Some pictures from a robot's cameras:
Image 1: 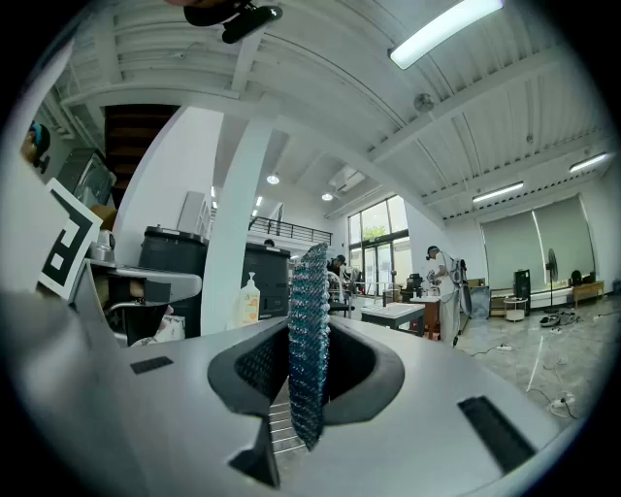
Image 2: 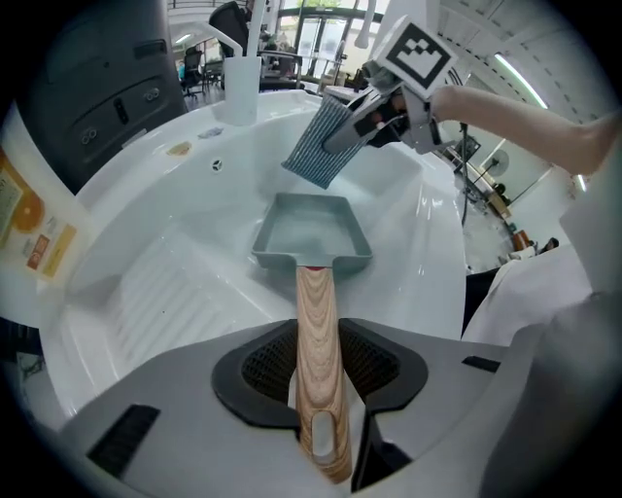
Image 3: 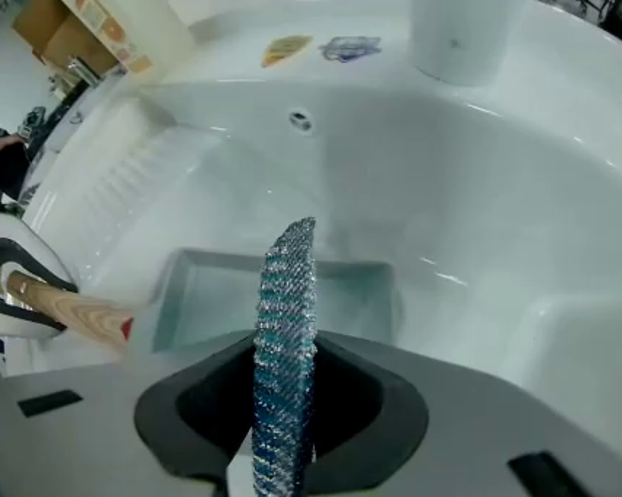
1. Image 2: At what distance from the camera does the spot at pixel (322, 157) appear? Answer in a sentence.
From where the picture was taken, the spot at pixel (322, 157) is about 0.20 metres away.
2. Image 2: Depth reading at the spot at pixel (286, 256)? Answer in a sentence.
Seen from the camera, the spot at pixel (286, 256) lies at a depth of 0.18 metres.
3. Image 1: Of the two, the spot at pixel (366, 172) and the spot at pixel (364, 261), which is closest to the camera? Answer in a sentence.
Between the spot at pixel (366, 172) and the spot at pixel (364, 261), the one closer to the camera is the spot at pixel (366, 172).
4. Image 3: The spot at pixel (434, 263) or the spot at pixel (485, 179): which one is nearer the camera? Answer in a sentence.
The nearer to the camera, of the spot at pixel (434, 263) and the spot at pixel (485, 179), is the spot at pixel (485, 179).
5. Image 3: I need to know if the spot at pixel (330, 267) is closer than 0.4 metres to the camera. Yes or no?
yes
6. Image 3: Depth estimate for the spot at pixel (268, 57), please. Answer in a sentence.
The camera's distance to the spot at pixel (268, 57) comes out to 0.13 metres.
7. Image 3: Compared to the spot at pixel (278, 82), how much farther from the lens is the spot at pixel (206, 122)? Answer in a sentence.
Subtracting the depth of the spot at pixel (278, 82) from that of the spot at pixel (206, 122) gives 0.08 metres.
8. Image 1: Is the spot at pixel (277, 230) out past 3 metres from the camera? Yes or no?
yes
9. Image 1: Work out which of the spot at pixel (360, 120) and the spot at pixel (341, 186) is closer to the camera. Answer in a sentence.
In the comparison between the spot at pixel (360, 120) and the spot at pixel (341, 186), the closer to the camera is the spot at pixel (360, 120).
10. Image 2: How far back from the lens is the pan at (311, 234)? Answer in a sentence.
The z-distance from the camera to the pan at (311, 234) is 0.28 metres.
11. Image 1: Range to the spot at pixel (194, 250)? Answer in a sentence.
Seen from the camera, the spot at pixel (194, 250) lies at a depth of 0.94 metres.
